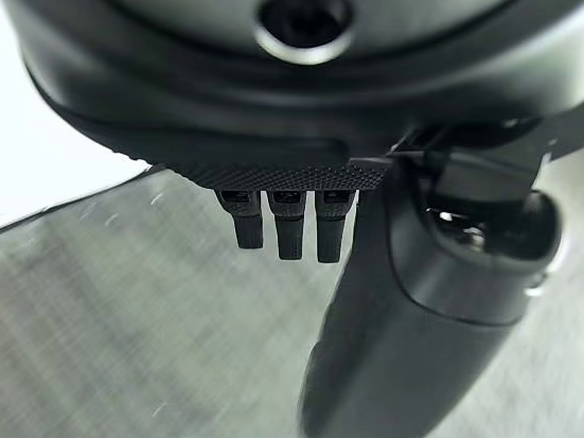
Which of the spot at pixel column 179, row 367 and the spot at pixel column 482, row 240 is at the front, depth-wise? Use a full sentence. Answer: When the spot at pixel column 179, row 367 and the spot at pixel column 482, row 240 are compared by distance to the camera, the closer is the spot at pixel column 482, row 240.
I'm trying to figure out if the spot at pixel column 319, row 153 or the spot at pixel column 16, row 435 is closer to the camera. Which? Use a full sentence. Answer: In this photo, of the spot at pixel column 319, row 153 and the spot at pixel column 16, row 435, the one closer to the camera is the spot at pixel column 319, row 153.
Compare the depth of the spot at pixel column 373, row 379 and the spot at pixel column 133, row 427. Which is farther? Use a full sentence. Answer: Comparing how far the spot at pixel column 373, row 379 and the spot at pixel column 133, row 427 are from the camera, the farther is the spot at pixel column 133, row 427.
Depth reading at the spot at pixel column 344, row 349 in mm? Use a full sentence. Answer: The scene depth at the spot at pixel column 344, row 349 is 77 mm.
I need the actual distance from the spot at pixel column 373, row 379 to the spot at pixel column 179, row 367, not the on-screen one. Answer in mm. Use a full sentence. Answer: The direct distance between the spot at pixel column 373, row 379 and the spot at pixel column 179, row 367 works out to 533 mm.
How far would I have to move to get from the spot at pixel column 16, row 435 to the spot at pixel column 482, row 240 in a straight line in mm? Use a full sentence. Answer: Between the spot at pixel column 16, row 435 and the spot at pixel column 482, row 240, the distance is 616 mm.
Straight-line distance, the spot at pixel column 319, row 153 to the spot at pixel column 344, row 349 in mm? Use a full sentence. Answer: The direct distance between the spot at pixel column 319, row 153 and the spot at pixel column 344, row 349 works out to 48 mm.
